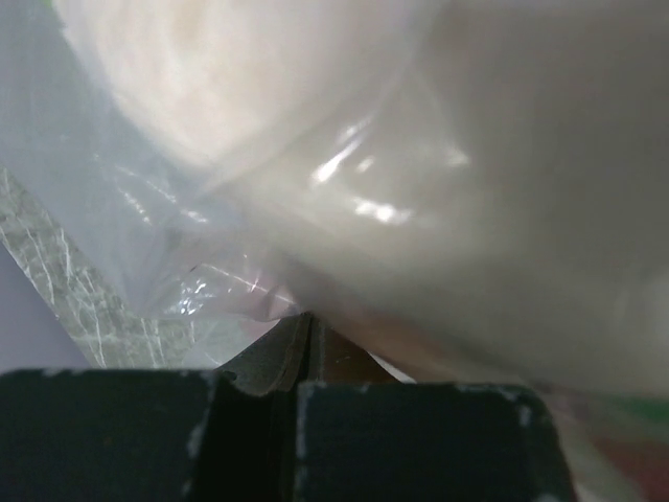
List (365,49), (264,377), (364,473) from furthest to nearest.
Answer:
(365,49), (264,377), (364,473)

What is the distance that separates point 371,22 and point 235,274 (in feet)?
0.39

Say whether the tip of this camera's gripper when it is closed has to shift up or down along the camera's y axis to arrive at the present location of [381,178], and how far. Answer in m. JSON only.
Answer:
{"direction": "up", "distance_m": 0.045}

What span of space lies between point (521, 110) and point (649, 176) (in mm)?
42

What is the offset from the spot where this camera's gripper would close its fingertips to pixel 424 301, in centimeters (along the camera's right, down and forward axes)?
(4.0, 0.0, 0.3)

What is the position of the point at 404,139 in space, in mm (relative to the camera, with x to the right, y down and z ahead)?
(24, -39, 139)

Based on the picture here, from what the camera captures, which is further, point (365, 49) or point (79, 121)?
point (79, 121)

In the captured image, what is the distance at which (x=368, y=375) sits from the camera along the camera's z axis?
0.257 ft

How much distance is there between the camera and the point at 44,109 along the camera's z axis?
0.19 meters

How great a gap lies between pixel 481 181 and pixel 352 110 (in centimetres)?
5.0

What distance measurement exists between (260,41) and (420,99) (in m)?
0.06

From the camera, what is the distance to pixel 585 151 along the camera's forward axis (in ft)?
0.41

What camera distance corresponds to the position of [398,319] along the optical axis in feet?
0.51

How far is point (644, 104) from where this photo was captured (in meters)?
0.11

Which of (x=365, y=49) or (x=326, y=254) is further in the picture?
(x=326, y=254)

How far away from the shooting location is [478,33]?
11.8 centimetres

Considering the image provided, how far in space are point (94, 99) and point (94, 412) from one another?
191mm

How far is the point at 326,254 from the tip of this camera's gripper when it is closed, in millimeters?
20

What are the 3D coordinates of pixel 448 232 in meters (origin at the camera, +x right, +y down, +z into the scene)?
(0.041, -0.007, 0.146)

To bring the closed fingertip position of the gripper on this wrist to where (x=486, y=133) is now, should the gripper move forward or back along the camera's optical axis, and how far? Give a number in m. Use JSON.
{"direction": "back", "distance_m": 0.018}

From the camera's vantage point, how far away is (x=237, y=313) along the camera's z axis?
204 millimetres

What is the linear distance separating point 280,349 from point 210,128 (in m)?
0.11

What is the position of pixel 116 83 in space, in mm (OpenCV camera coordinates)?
(-90, -71, 169)

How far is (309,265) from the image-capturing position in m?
0.16

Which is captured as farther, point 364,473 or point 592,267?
point 592,267

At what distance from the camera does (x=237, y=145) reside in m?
0.16

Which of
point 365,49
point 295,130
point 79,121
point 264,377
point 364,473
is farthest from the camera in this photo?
point 79,121
